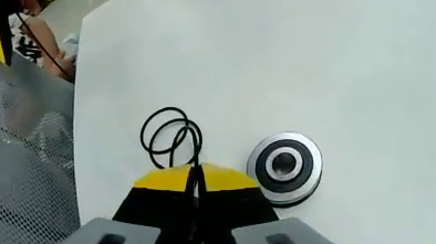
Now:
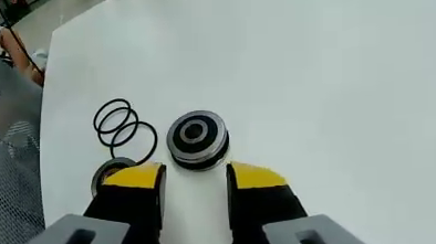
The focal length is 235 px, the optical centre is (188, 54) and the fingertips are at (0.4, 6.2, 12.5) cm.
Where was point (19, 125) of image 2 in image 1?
[49, 116]
